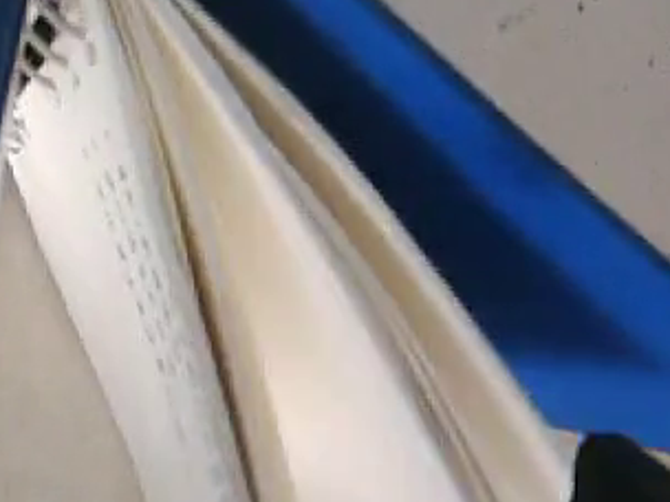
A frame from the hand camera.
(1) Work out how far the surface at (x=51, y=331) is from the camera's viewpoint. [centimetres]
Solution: Judging by eye, the surface at (x=51, y=331) is 29.9cm from the camera.
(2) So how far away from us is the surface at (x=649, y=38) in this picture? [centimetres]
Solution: Along the camera's viewing axis, the surface at (x=649, y=38) is 38.5cm out.
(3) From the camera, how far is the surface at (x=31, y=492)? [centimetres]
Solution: The camera sees the surface at (x=31, y=492) at a depth of 29.3cm.
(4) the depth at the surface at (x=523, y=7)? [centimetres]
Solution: In this image, the depth of the surface at (x=523, y=7) is roughly 36.7cm.
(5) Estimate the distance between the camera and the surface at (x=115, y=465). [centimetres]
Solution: The surface at (x=115, y=465) appears at a camera distance of 30.2cm.
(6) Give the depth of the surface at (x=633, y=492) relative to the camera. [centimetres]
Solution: Judging by eye, the surface at (x=633, y=492) is 10.4cm from the camera.
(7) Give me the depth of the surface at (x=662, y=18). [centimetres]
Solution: The surface at (x=662, y=18) lies at roughly 38.8cm from the camera.
